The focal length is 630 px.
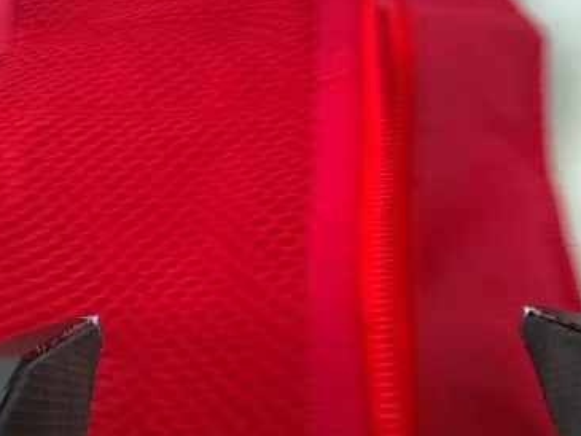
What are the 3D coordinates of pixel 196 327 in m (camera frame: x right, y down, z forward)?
(-0.018, 0.021, 0.116)

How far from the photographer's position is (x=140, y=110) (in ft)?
0.50

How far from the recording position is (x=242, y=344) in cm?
11.3

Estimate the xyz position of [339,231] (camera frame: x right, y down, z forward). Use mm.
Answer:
(10, 3, 126)

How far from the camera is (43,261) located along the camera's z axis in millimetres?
128

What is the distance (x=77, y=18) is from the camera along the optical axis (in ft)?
0.59

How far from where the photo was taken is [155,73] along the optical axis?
161mm

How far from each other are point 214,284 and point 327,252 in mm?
23

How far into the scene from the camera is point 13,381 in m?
0.07

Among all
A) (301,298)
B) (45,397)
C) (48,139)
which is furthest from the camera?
(48,139)

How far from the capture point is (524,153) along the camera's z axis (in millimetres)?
141

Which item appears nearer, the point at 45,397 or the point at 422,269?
the point at 45,397

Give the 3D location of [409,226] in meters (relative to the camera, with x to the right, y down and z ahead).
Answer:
(0.024, 0.002, 0.126)

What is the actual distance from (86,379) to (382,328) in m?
0.05

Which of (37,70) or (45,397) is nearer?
(45,397)

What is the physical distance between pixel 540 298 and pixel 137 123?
0.10 m

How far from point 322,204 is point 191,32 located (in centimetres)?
6.9

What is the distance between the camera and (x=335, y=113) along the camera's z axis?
0.476ft

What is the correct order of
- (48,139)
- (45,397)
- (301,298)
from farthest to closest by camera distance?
(48,139) > (301,298) > (45,397)

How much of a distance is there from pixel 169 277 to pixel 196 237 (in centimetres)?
1.1

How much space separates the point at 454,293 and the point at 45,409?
0.08m

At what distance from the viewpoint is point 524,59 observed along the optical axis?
0.16 meters

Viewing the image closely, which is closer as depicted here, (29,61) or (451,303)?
(451,303)
